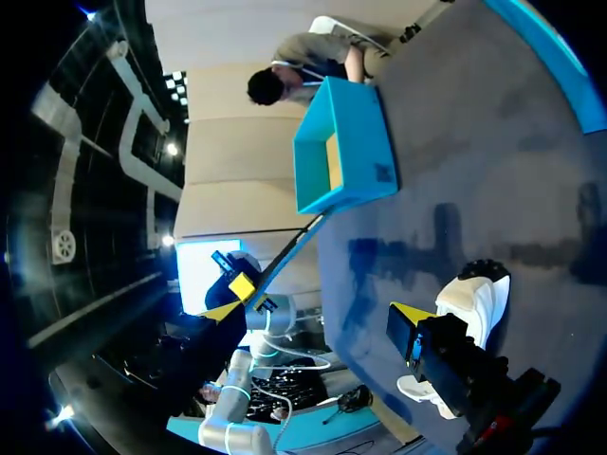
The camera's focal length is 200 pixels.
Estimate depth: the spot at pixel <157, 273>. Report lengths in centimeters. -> 403.7 cm
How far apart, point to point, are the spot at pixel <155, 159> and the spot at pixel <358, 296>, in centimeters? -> 579.4 cm
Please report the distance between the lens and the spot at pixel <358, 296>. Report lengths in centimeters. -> 62.0 cm
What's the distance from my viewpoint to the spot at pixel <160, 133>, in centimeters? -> 353.2 cm
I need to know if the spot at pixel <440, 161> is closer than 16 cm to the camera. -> No
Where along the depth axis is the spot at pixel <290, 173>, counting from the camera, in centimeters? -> 229.8 cm
